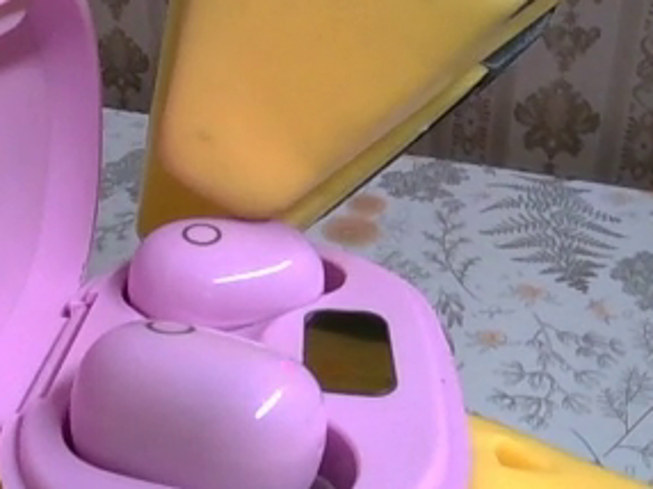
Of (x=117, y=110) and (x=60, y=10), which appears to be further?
(x=117, y=110)

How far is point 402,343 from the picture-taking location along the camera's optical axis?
8.8 centimetres

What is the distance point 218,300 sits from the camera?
0.285 feet

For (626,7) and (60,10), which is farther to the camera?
(626,7)

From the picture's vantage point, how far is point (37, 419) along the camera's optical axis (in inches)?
2.84

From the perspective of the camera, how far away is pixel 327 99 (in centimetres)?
8.8

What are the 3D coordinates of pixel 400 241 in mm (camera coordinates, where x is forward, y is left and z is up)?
(643, -51, 4)

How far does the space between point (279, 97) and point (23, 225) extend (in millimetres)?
32

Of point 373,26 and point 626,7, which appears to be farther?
point 626,7

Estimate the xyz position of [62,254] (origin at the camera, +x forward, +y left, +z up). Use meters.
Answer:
(0.100, 0.030, -0.001)

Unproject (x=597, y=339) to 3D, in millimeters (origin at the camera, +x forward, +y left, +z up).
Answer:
(558, -158, -54)

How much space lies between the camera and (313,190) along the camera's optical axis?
9.4 cm

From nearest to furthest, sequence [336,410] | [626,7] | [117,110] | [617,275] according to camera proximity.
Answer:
[336,410] → [617,275] → [626,7] → [117,110]

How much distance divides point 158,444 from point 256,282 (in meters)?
0.026

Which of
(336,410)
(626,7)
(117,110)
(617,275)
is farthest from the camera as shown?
(117,110)

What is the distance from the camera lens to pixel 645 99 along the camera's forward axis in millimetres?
738

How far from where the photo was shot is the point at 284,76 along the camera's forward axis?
8.8 cm

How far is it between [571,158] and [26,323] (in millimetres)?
737

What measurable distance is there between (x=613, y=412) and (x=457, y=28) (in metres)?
0.456

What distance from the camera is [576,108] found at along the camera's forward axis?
75.9cm

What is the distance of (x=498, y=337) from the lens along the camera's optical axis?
557 mm

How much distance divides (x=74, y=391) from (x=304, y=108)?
3.6 cm
